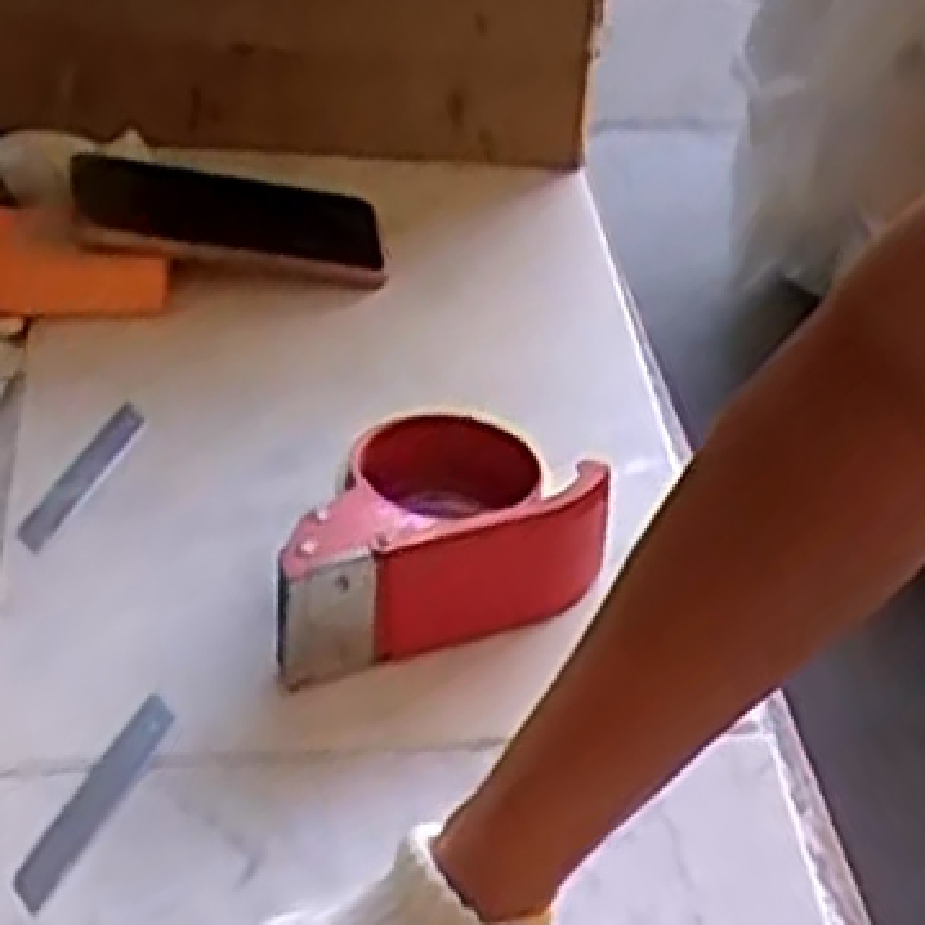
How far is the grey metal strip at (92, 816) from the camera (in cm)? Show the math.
Opposite edges: (167, 703), (19, 900)
True size ≈ 9.1 cm
Size in pixels = √((167 − 19)² + (900 − 703)²) = 246 px
Focal length ≈ 1710 px
Distance = focal length × true size / size in pixels = 1710 × 9.1 / 246 = 63.3 cm
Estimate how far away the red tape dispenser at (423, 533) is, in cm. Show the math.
Opposite edges: (277, 570), (611, 482)
True size ≈ 14.0 cm
Size in pixels = √((611 − 277)² + (570 − 482)²) = 345 px
Distance = focal length × true size / size in pixels = 1710 × 14.0 / 345 = 69.4 cm
